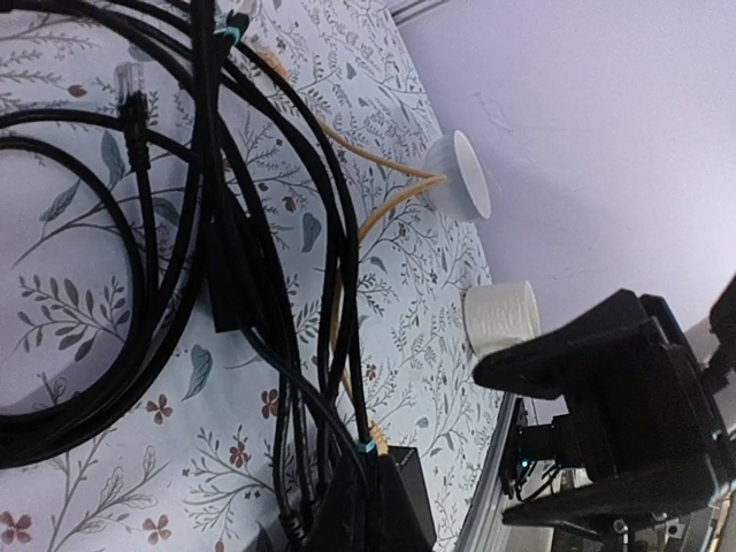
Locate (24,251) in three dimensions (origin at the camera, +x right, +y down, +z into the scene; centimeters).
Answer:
(-13.1, -0.8, 11.2)

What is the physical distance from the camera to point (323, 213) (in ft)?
0.95

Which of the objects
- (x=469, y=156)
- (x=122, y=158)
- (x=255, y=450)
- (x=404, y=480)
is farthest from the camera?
(x=469, y=156)

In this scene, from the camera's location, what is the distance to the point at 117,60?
0.16 m

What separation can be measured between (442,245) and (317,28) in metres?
0.30

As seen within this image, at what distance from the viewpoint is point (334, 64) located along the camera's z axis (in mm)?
363

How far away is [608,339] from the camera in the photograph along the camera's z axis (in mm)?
134

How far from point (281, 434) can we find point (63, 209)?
15.3 cm

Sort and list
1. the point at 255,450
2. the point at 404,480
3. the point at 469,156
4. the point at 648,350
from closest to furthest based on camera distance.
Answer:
1. the point at 648,350
2. the point at 255,450
3. the point at 404,480
4. the point at 469,156

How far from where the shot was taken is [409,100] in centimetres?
54.0

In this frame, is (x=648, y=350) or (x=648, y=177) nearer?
(x=648, y=350)

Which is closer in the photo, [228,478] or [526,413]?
[228,478]

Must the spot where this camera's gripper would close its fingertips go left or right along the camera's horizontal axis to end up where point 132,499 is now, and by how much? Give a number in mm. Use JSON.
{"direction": "left", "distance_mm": 96}

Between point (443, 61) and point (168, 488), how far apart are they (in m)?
0.74

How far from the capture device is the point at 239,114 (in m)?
0.23

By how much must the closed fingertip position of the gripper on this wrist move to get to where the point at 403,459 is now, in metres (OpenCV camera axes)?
(0.026, 0.079, 0.157)

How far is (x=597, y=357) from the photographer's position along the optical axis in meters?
0.15

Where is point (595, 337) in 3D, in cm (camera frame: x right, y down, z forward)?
(8.9, 2.6, 13.2)

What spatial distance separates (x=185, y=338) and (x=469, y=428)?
0.38m

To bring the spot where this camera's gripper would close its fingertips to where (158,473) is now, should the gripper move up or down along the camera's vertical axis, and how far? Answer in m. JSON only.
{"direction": "down", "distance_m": 0.035}

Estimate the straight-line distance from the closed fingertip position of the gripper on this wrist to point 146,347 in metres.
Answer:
0.10

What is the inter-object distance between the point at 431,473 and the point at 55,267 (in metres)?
0.34

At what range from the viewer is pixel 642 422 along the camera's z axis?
132 mm

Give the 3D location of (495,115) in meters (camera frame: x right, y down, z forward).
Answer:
(0.235, -0.279, 0.643)

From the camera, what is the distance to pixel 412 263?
0.40 m

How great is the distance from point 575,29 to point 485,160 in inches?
11.89
